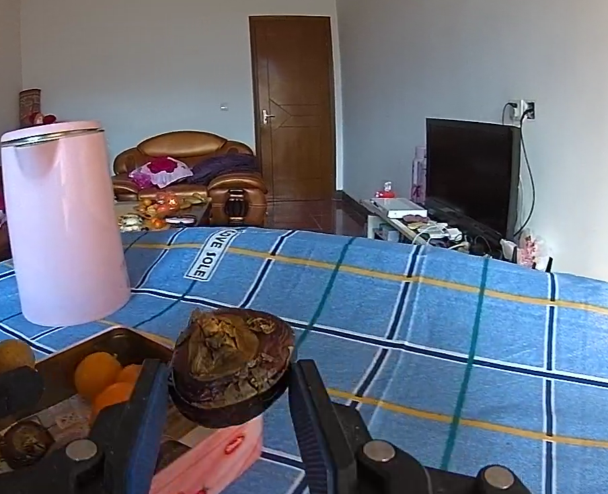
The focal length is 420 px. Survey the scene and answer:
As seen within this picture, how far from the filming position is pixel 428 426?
10.52 inches

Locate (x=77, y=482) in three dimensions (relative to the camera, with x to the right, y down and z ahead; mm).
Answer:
(-39, 43, 57)

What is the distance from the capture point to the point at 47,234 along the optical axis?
36.1 centimetres

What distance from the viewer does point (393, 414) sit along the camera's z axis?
28.1cm

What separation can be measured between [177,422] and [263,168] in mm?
4303

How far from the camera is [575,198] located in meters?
1.27

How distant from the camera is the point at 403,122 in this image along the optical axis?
9.259 feet

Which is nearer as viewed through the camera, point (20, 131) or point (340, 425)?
point (340, 425)

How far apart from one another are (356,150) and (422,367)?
3.85 m

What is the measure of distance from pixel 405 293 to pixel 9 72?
15.247ft

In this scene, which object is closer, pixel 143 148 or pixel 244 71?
pixel 143 148

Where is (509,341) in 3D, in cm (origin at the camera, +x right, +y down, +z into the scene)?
(19.4, 8.3, 34.3)

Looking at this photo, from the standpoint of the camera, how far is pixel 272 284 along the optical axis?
0.44 m

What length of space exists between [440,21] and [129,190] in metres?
2.69

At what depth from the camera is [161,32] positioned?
3.73m

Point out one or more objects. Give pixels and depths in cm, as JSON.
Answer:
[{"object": "blue checked tablecloth", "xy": [523, 359], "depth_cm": 32.5}, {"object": "box", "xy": [221, 458], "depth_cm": 20.3}, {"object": "dark brown dried mangosteen", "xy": [231, 367], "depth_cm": 11.1}]

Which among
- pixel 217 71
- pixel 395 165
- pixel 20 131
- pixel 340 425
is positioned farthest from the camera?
pixel 217 71

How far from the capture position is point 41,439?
0.653 ft
